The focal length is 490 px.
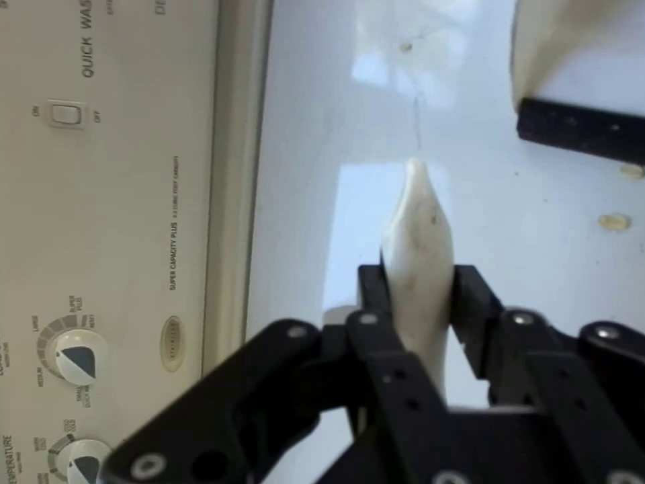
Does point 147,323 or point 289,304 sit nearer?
point 289,304

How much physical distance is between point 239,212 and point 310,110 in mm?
97

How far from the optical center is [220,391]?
0.322 ft

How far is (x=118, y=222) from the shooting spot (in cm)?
32.7

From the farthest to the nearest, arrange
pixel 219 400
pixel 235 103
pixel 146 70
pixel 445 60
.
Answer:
1. pixel 235 103
2. pixel 146 70
3. pixel 445 60
4. pixel 219 400

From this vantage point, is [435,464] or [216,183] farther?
[216,183]

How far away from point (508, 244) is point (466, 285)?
0.082m

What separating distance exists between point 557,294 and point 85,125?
278 millimetres

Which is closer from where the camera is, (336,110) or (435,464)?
(435,464)

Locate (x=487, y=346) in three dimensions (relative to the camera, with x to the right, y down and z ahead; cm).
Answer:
(4.6, 2.9, 13.6)

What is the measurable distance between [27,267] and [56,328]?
47mm

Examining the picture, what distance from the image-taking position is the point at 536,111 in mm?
204

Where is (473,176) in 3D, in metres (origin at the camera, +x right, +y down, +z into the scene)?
(0.071, -0.031, 0.230)

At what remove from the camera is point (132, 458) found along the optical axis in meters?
0.081

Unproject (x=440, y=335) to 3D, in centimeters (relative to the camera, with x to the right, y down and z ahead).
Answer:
(4.0, 3.1, 16.5)

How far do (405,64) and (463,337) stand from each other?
0.491 ft

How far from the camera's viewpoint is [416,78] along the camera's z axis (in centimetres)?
24.3

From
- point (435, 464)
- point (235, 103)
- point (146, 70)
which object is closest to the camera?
point (435, 464)

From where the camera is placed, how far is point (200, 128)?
0.328 metres

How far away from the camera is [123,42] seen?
0.293 m

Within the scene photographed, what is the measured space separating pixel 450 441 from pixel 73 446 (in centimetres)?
37.8

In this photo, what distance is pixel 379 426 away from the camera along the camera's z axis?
86 millimetres

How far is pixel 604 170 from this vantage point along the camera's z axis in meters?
0.194
